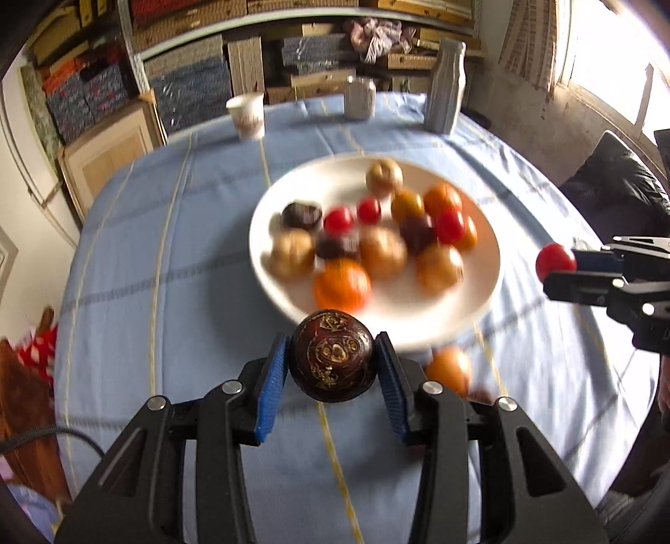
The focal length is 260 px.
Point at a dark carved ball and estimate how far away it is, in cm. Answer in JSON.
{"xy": [331, 344], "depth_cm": 10.4}
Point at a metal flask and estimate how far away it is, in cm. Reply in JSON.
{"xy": [447, 78], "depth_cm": 34.1}
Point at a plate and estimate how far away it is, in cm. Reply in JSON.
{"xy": [417, 320], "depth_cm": 21.0}
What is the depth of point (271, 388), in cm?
8.2
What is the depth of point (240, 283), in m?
0.250
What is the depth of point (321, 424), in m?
0.176
